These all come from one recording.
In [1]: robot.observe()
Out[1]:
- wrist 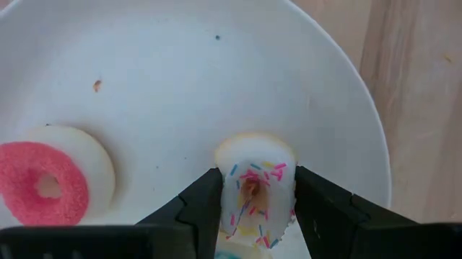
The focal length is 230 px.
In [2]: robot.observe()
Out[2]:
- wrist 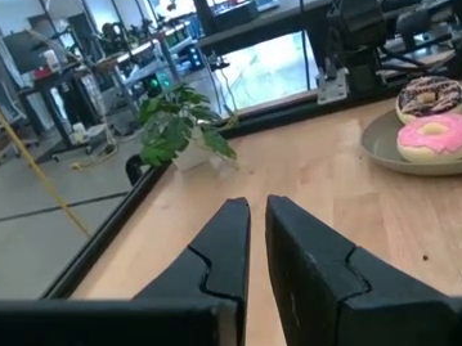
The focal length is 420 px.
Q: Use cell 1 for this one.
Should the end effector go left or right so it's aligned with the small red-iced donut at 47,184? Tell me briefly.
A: Left, judging by the image.
